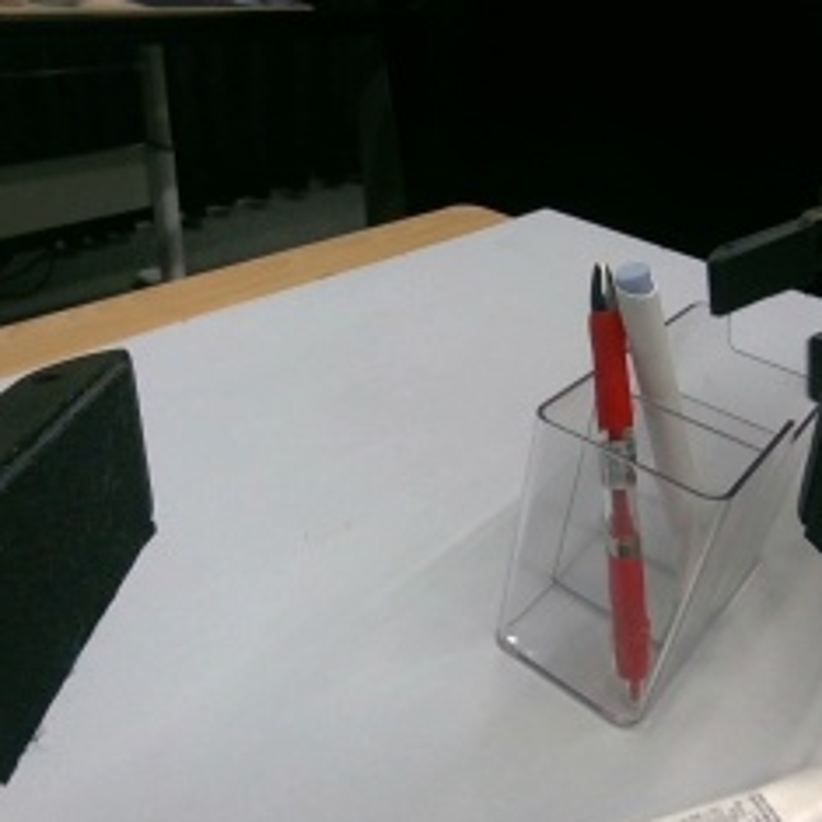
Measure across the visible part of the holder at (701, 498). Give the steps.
True size ≈ 15.2 cm
Edges: (525, 659), (742, 354)
Size in pixels = √((742 - 525)² + (659 - 354)²) = 374 px
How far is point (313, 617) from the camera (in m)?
0.293
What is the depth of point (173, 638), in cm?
28.0
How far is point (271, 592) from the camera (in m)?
0.303
